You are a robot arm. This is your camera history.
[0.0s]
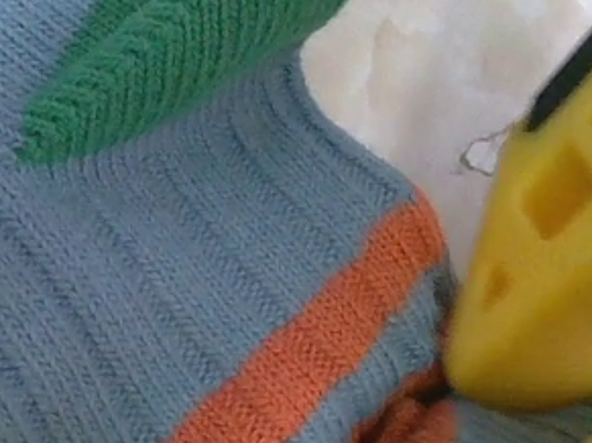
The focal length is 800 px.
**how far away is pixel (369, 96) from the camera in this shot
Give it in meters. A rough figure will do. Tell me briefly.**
Approximately 0.14 m.

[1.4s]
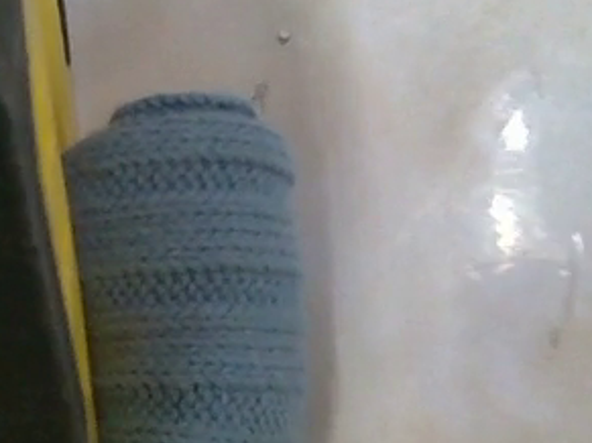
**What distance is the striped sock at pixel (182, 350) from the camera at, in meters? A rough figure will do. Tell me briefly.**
I'd estimate 0.08 m.

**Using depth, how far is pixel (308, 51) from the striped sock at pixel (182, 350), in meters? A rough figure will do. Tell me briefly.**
I'd say 0.05 m.

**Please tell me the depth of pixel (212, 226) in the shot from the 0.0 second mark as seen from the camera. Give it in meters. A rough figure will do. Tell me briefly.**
Depth: 0.11 m.

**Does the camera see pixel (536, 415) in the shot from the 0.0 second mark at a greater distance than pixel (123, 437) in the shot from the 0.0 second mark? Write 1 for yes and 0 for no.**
1

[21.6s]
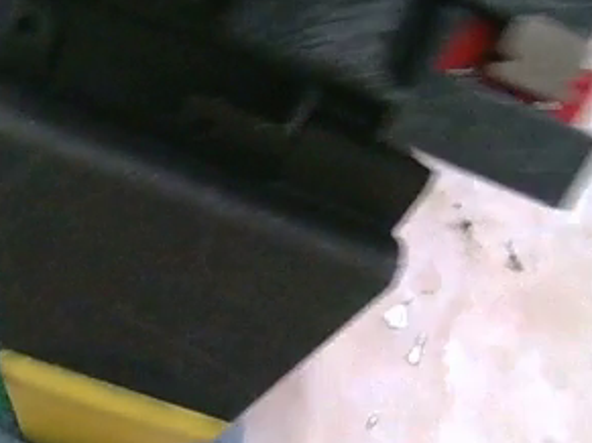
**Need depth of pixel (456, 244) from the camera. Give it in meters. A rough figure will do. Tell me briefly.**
Close to 0.24 m.

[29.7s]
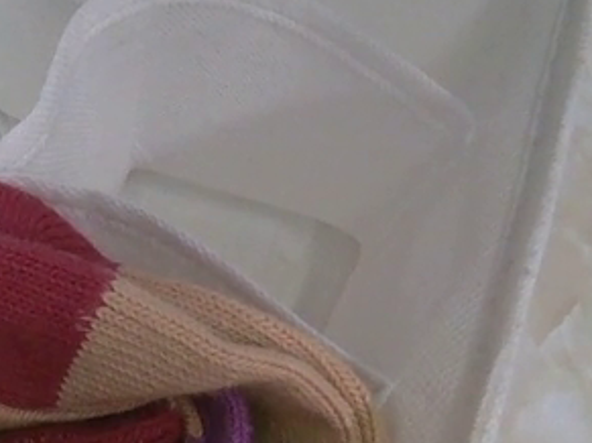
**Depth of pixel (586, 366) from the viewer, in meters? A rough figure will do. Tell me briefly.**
Roughly 0.26 m.

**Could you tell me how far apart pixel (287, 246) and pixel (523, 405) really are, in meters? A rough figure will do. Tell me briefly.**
Best guess: 0.08 m.

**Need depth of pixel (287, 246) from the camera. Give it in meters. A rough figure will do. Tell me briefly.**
Looks like 0.25 m.

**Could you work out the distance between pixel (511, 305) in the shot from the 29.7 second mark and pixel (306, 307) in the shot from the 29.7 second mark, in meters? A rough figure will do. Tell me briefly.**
They're about 0.12 m apart.

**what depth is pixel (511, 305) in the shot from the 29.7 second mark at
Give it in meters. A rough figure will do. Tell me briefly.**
0.12 m or so.

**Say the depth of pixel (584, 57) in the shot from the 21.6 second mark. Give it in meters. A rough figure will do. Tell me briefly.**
About 0.09 m.

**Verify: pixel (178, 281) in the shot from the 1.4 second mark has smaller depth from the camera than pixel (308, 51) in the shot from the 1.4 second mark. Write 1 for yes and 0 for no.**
1

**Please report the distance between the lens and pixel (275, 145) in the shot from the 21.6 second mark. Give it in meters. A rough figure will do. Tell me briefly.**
Roughly 0.10 m from the viewpoint.

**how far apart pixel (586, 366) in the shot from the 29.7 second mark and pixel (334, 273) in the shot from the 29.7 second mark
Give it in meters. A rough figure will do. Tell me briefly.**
0.08 m or so.

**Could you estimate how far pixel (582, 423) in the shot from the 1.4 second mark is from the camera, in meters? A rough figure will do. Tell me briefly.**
About 0.09 m.

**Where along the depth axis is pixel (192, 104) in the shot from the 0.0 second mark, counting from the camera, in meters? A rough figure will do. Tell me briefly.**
0.11 m or so.

